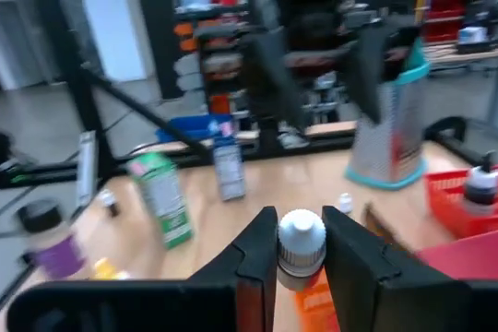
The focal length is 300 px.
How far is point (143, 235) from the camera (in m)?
0.46
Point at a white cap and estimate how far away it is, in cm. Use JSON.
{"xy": [301, 230], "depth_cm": 8.5}
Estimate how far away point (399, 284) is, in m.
0.06
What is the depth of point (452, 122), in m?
0.66
